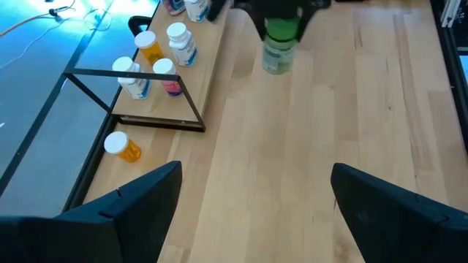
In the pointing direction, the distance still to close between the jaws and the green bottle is 256mm.
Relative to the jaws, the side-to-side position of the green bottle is 51mm right.
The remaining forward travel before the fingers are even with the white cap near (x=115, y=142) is 315mm.
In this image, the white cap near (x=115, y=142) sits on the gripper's left.
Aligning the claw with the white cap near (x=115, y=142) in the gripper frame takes 238mm left and 113mm down.
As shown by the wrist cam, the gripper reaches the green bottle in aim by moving up.
